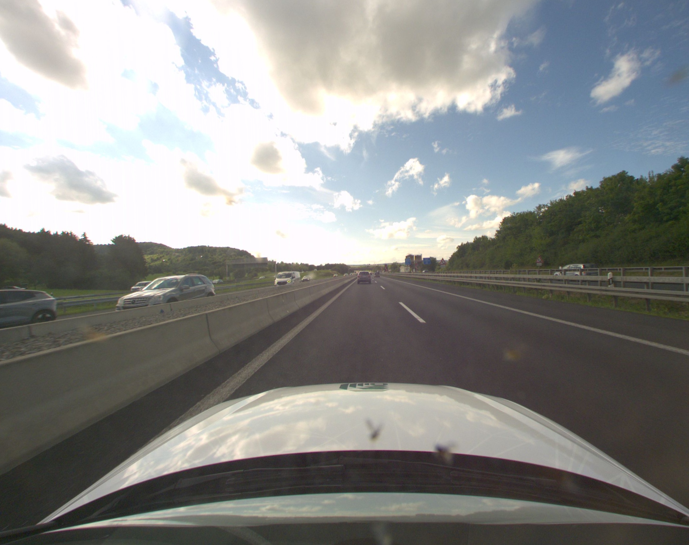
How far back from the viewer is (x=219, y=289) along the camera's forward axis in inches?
627

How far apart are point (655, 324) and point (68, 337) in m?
12.7

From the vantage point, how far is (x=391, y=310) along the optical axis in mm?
11715

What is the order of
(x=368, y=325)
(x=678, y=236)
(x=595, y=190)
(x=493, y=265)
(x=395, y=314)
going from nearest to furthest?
(x=368, y=325) < (x=395, y=314) < (x=678, y=236) < (x=595, y=190) < (x=493, y=265)

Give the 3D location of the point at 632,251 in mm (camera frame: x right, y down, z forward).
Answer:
(32476, -2352, 31410)

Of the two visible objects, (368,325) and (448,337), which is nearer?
(448,337)

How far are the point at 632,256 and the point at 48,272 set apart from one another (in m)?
120

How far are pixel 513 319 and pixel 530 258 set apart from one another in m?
51.9

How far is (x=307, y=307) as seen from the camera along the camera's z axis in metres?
13.5

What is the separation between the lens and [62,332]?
564 cm

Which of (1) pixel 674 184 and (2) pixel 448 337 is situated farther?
(1) pixel 674 184

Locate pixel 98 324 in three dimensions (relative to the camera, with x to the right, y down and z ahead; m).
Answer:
(-5.05, 1.06, 6.39)

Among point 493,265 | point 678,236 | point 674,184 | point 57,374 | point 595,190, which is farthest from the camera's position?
point 493,265

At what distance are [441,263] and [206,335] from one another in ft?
142

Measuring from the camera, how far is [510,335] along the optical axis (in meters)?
6.65

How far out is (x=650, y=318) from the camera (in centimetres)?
809

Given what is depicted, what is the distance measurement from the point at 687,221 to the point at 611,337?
3388cm

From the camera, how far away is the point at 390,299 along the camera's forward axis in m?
16.5

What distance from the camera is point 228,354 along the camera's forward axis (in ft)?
19.0

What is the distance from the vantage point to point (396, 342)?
6259 mm

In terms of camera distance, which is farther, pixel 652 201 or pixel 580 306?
pixel 652 201

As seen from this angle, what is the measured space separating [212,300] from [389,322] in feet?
21.5

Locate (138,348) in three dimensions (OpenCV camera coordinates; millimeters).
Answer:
(-2728, 993, 4095)
